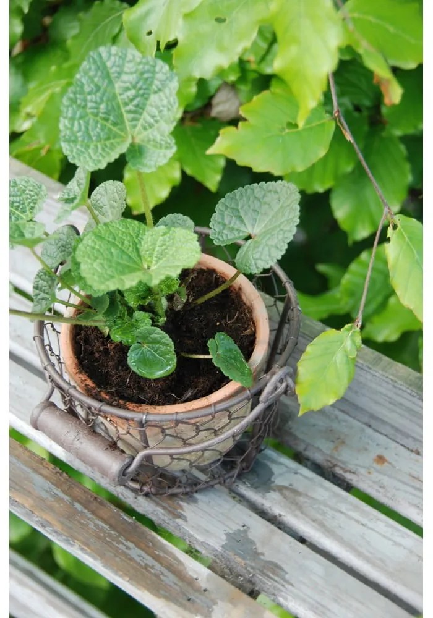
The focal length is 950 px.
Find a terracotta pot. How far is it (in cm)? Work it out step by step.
Pixel: (180, 428)
Opposite edges: (119, 447), (266, 317)
Apparent size = √((266 - 119)² + (447 - 317)²) = 196 px
Real size ≈ 13.3 cm
Distance from the camera = focal length · real size / apparent size = 950 · 13.3 / 196 = 64.5 cm
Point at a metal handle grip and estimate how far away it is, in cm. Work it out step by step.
Pixel: (81, 442)
Opposite edges: (34, 408), (124, 476)
Apparent size = √((124 - 34)² + (476 - 408)²) = 113 px
Real size ≈ 7.4 cm
Distance from the camera = focal length · real size / apparent size = 950 · 7.4 / 113 = 62.2 cm
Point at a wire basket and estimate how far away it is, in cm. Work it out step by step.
Pixel: (174, 433)
Opposite edges: (68, 450), (289, 368)
Apparent size = √((289 - 68)² + (450 - 368)²) = 236 px
Real size ≈ 16.0 cm
Distance from the camera = focal length · real size / apparent size = 950 · 16.0 / 236 = 64.4 cm
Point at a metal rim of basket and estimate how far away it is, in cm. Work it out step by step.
Pixel: (200, 412)
Opposite edges: (68, 395), (299, 332)
Apparent size = √((299 - 68)² + (395 - 332)²) = 239 px
Real size ≈ 15.9 cm
Distance from the camera = focal length · real size / apparent size = 950 · 15.9 / 239 = 63.2 cm
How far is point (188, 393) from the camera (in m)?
0.646
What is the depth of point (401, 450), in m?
0.738
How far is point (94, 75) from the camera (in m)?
0.558
